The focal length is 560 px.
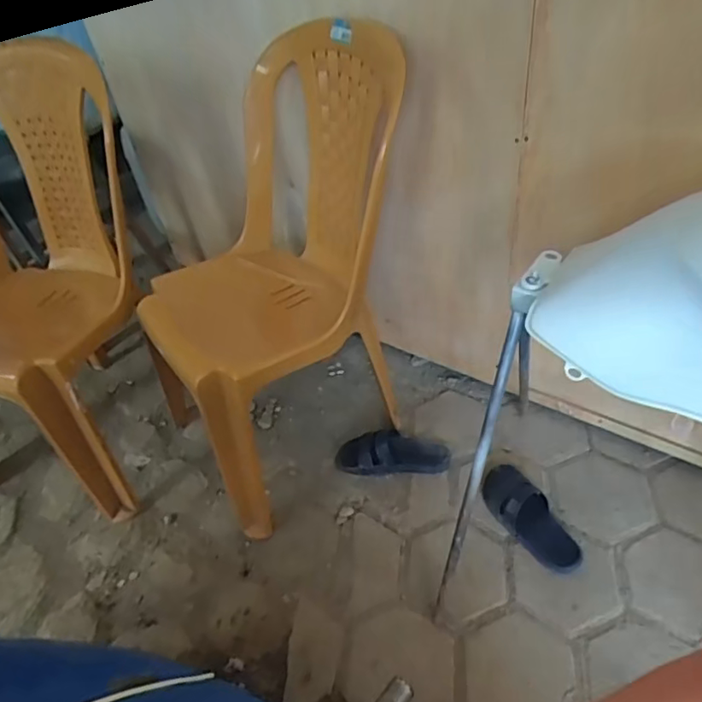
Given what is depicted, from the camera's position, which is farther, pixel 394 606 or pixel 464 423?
pixel 464 423

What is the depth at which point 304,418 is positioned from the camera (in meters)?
1.44

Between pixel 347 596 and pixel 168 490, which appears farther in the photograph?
pixel 168 490

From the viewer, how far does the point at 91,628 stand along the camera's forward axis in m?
1.09

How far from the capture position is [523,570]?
108.0 centimetres

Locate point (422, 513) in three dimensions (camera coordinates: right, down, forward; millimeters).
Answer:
(153, 349, 1203)

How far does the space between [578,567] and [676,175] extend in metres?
0.70

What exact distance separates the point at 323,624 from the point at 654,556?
0.64m

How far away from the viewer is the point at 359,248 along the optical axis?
1118 mm

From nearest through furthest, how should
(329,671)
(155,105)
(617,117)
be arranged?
(617,117) < (329,671) < (155,105)

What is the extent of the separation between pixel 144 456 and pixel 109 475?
210mm

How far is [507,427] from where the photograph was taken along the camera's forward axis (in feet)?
4.39

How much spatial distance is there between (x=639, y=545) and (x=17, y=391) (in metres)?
1.20

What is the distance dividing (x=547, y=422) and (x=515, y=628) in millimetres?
482

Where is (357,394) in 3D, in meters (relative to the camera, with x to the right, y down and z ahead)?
(0.017, 0.114, 1.457)

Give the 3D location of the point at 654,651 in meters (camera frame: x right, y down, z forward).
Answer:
(0.516, 0.510, 0.954)

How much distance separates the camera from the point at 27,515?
4.125ft

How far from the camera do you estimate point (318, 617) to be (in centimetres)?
105.6

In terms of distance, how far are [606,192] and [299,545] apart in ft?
2.85

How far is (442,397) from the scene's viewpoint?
4.634 ft

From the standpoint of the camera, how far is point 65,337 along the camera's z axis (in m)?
1.32

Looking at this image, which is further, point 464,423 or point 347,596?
point 464,423

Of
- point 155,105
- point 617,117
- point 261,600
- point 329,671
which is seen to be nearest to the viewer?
point 617,117
